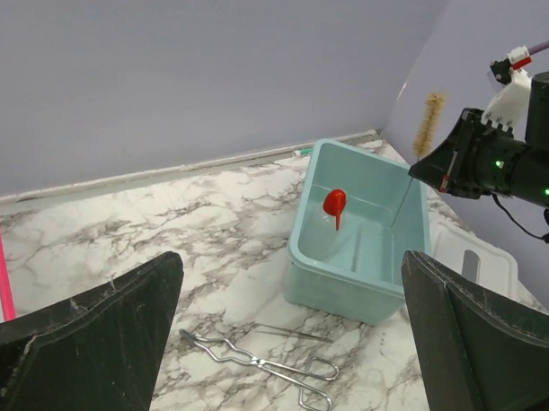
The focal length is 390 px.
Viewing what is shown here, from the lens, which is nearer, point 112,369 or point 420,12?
point 112,369

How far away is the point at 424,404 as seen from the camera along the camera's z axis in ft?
1.838

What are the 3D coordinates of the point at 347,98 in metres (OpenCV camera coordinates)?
(0.170, -0.248, 0.890)

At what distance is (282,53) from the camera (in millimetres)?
710

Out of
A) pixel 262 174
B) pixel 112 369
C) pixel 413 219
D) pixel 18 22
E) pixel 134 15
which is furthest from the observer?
pixel 262 174

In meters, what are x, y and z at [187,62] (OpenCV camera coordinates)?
(-0.136, -0.227, 0.635)

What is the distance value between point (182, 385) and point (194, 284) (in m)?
0.154

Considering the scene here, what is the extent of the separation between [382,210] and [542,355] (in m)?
0.738

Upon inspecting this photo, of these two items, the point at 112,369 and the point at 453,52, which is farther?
the point at 453,52

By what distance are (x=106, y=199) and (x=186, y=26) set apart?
0.319 metres

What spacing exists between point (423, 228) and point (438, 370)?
0.539m

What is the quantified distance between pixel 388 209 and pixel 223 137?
363 mm

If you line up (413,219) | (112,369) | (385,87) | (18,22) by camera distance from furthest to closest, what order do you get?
1. (385,87)
2. (413,219)
3. (18,22)
4. (112,369)

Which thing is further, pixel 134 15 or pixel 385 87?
pixel 385 87

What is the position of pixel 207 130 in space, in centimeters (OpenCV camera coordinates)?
(-12.7, -14.3, 76.2)

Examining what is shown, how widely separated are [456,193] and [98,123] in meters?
0.544

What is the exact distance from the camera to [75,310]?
3.60 inches

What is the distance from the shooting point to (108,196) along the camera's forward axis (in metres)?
0.704

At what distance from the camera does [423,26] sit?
0.833 meters

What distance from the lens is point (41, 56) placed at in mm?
533

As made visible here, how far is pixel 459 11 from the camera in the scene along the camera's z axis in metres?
0.793

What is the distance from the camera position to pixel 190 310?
591 millimetres

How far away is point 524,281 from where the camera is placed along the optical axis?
0.788m
